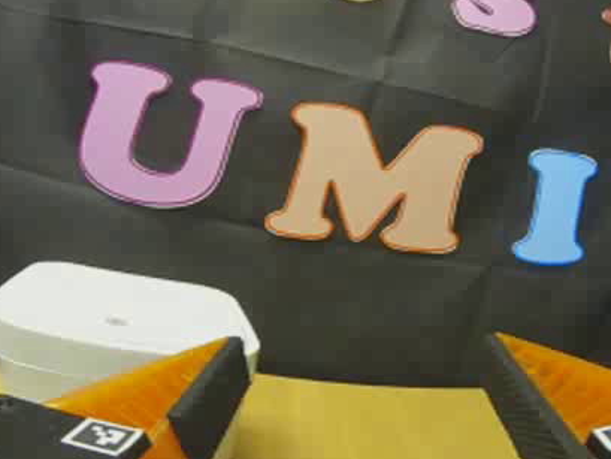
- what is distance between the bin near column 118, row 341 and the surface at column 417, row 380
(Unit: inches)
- 27 inches
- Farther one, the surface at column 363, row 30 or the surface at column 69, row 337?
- The surface at column 363, row 30
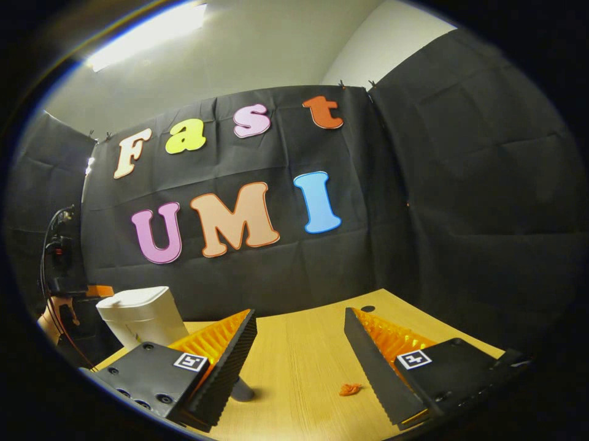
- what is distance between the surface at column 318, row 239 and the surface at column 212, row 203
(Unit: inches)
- 19 inches
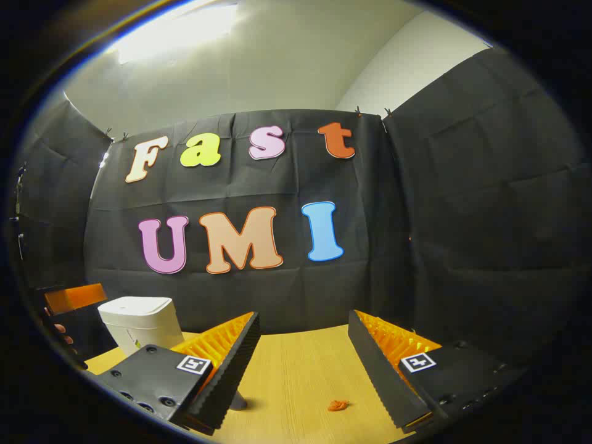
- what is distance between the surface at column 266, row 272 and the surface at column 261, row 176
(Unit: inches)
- 19 inches
